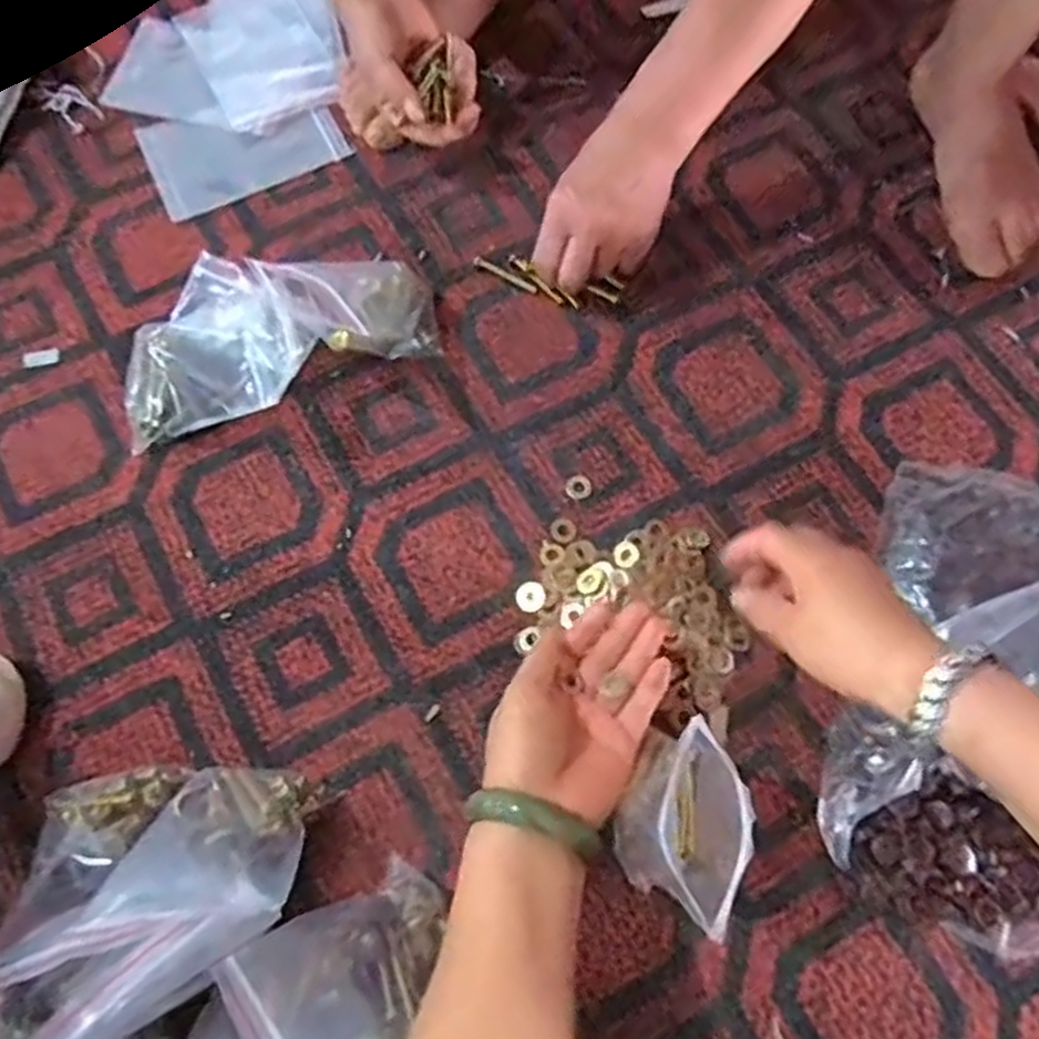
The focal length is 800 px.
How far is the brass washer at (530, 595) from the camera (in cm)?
52.0
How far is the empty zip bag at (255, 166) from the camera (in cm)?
64.8
